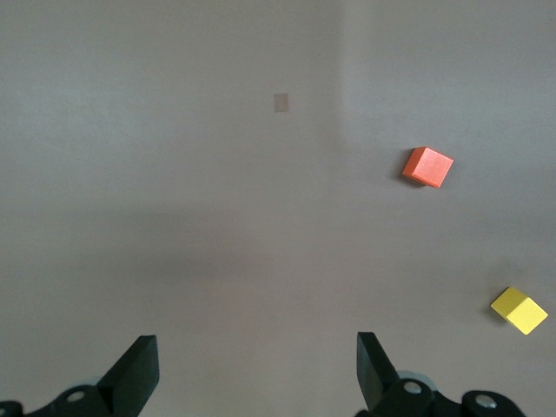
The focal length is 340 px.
### Suppose something hits the orange cube at [427, 167] on the side opposite the yellow cube at [514, 306]. Does the orange cube at [427, 167] move left or right in the image?
Right

### Treating the picture as a map oriented with south at the top, which is further south: the orange cube at [427, 167] or the yellow cube at [514, 306]?
The orange cube

### If the yellow cube at [514, 306] is to end up where the orange cube at [427, 167] is now, must it go left or right in the camera view?
Left

